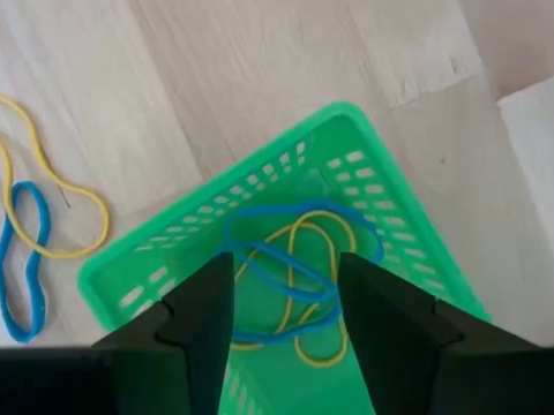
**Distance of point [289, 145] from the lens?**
11.7cm

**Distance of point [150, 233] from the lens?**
11.7cm

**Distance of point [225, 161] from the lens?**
17.3cm

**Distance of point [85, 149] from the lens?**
17.1cm

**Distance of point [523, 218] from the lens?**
17.9cm

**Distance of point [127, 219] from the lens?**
17.4cm

